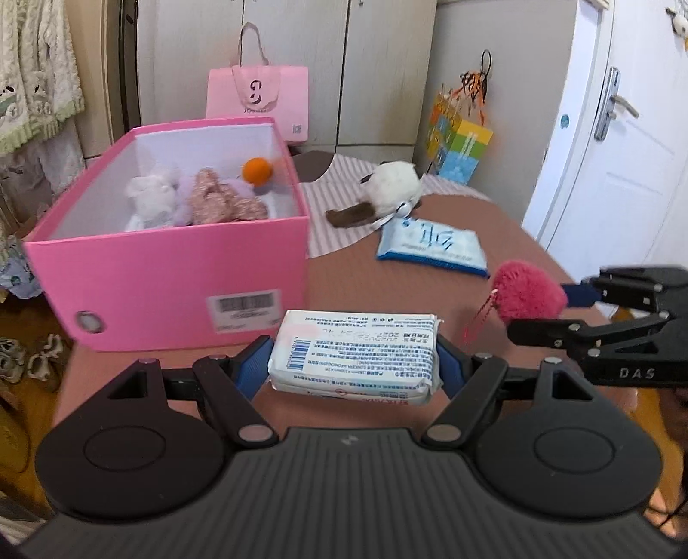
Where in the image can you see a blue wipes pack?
(431, 247)
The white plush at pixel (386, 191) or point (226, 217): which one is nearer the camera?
point (226, 217)
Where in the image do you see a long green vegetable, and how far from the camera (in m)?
Not in frame.
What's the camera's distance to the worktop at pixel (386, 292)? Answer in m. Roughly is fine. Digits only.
0.31
